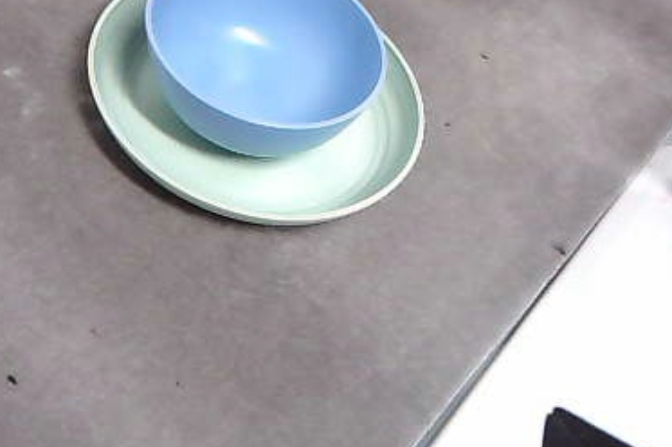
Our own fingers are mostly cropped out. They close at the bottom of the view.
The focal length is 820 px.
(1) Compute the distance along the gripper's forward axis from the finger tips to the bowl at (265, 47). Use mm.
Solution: 421
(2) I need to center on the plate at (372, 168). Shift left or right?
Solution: right
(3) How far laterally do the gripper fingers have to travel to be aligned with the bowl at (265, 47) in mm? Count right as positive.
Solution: 10
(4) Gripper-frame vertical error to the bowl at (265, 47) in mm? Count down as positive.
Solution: -3
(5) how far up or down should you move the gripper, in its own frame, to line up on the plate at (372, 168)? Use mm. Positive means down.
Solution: 59
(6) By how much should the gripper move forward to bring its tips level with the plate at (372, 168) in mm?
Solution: 362
